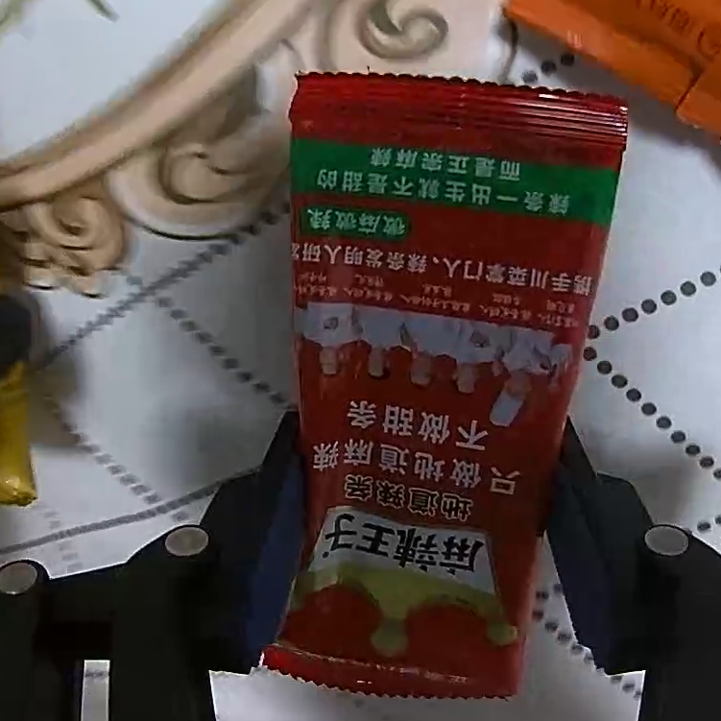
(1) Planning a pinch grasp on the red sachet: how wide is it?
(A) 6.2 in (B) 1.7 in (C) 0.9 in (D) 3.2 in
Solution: (B)
